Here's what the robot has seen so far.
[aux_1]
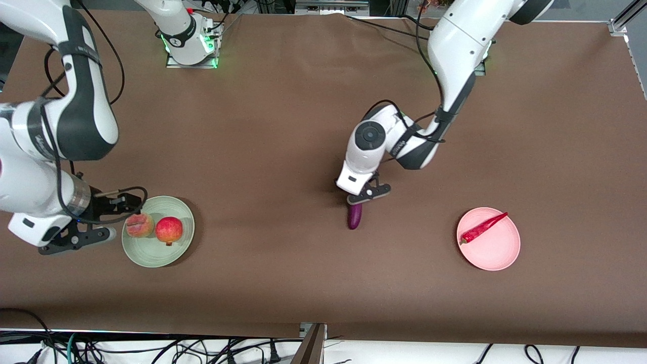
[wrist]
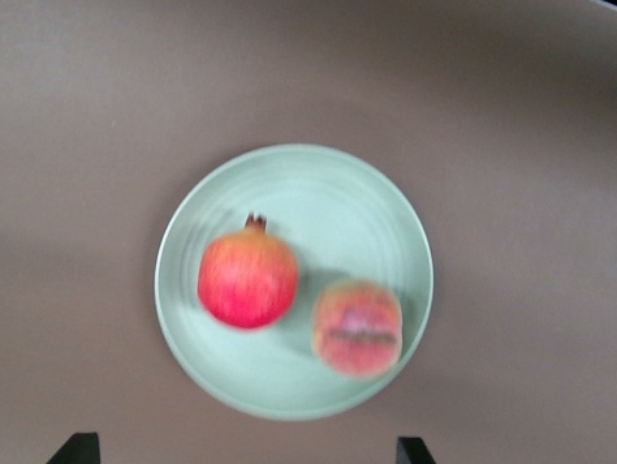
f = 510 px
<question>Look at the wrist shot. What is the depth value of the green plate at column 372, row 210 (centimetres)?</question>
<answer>42</answer>
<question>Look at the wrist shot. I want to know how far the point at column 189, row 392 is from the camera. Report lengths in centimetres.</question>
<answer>43</answer>
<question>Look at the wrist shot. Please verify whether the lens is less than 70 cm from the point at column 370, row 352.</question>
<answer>Yep</answer>
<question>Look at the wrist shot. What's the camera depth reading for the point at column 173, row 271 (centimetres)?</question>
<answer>41</answer>
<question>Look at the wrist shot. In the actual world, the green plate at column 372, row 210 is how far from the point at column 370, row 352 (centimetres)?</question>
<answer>12</answer>
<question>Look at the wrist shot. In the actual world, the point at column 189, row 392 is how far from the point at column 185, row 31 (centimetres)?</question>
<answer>30</answer>
